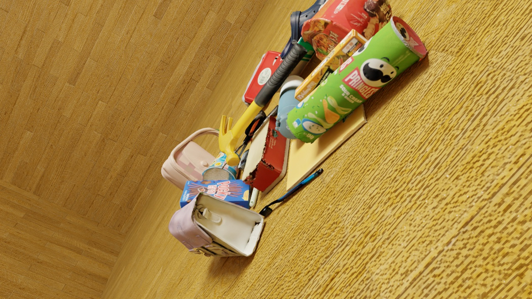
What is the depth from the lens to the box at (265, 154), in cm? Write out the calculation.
Opposite edges: (275, 118), (257, 189)
Real span across the view ≈ 16.1 cm
Span in pixels = √((275 - 257)² + (189 - 118)²) = 73 px
Focal length ≈ 380 px
Distance from the camera = focal length × real span / span in pixels = 380 × 16.1 / 73 = 83.8 cm
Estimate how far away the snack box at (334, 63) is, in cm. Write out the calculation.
Opposite edges: (296, 98), (360, 34)
Real span across the view ≈ 15.4 cm
Span in pixels = √((360 - 296)² + (98 - 34)²) = 91 px
Distance from the camera = focal length × real span / span in pixels = 380 × 15.4 / 91 = 64.3 cm
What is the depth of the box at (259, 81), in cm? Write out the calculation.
Opposite edges: (277, 51), (242, 100)
Real span across the view ≈ 19.7 cm
Span in pixels = √((277 - 242)² + (100 - 51)²) = 60 px
Distance from the camera = focal length × real span / span in pixels = 380 × 19.7 / 60 = 124.8 cm
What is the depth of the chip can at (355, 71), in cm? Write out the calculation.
Opposite edges: (297, 138), (414, 31)
Real span across the view ≈ 24.7 cm
Span in pixels = √((414 - 297)² + (138 - 31)²) = 159 px
Distance from the camera = focal length × real span / span in pixels = 380 × 24.7 / 159 = 59.0 cm
